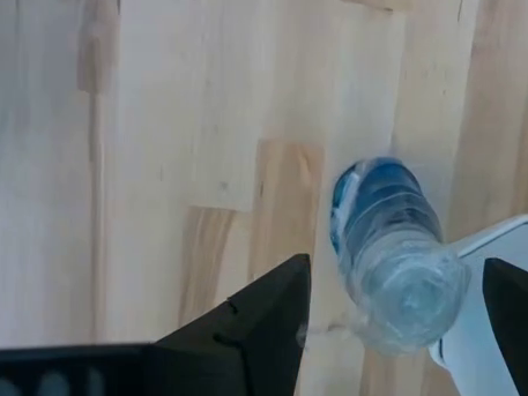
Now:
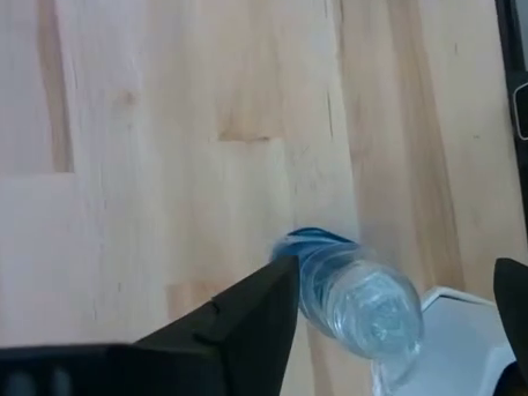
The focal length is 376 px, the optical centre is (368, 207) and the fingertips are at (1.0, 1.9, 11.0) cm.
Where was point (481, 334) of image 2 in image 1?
out of view
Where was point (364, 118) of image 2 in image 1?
[499, 7]
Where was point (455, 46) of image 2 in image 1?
out of view
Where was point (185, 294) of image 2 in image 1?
[275, 153]
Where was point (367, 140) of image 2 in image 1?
[495, 36]
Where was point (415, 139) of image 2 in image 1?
out of view
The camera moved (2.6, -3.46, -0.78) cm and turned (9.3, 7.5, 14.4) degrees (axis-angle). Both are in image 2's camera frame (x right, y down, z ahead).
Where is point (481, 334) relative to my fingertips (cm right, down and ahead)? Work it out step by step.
Same point in image 1: out of view, so can't triangulate
Depth by eye ≈ 17.1 cm
Right of the camera = (x - centre x) × depth / focal length = (481 - 368) × 17.1 / 376 = 5.1 cm
Down from the camera = (y - centre y) × depth / focal length = (334 - 207) × 17.1 / 376 = 5.8 cm
From the fingertips = (right, down, depth) - fingertips = (5.1, 5.8, 17.1) - (1.0, 1.9, 11.0) = (4.1, 3.9, 6.1) cm
Between the fingers? no
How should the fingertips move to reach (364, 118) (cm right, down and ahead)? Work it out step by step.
Same point in image 1: (499, 7)
Lens distortion: small
Corrected for the turn = (499, 7) rotated by (-9.3, -7.5, -14.4) degrees = (398, 66)
Parallax in y = 66 - 118 = -52 px
Pixels from centre = 66 - 207 = -141 px
Depth = (focal length × move down - pixels from centre × move ahead) / parallax = (376 × (-3.46) - (-141) × (-0.78)) / (-52) = (-1300.96 - 109.98) / (-52) = -1410.94 / (-52) = 27.1 cm
Right of the camera = (x - centre x) × depth / focal length = (364 - 368) × 27.1 / 376 = -0.3 cm
Down from the camera = (y - centre y) × depth / focal length = (118 - 207) × 27.1 / 376 = -6.4 cm
From the fingertips = (right, down, depth) - fingertips = (-0.3, -6.4, 27.1) - (1.0, 1.9, 11.0) = (-1.3, -8.3, 16.1) cm
Between the fingers? no
